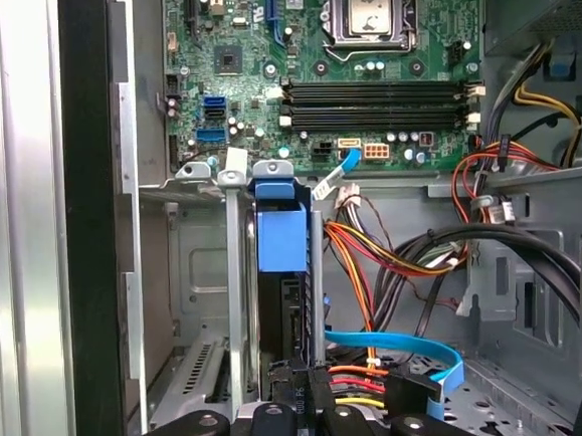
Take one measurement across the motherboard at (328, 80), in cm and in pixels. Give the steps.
Actual size ≈ 24.3 cm
Endpoints: (166, 80), (477, 80)
Apparent size = 477 − 166 = 311 px
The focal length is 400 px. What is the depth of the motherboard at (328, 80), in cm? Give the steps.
Depth = focal length × actual size ÷ apparent size = 400 × 24.3 ÷ 311 = 31.3 cm
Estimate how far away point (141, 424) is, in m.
0.17
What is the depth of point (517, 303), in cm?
28.1
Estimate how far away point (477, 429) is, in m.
0.21
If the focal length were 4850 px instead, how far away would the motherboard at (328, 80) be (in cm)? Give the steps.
Depth = focal length × actual size ÷ apparent size = 4850 × 24.3 ÷ 311 = 379.0 cm
